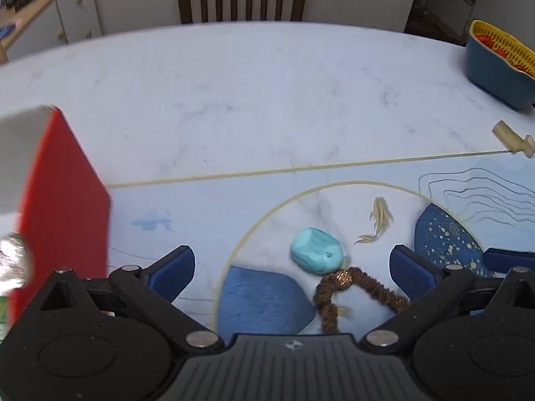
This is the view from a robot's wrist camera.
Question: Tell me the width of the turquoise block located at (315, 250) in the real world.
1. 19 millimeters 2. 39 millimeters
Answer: 2.

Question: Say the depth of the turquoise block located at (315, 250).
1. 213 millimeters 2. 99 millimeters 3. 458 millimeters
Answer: 1.

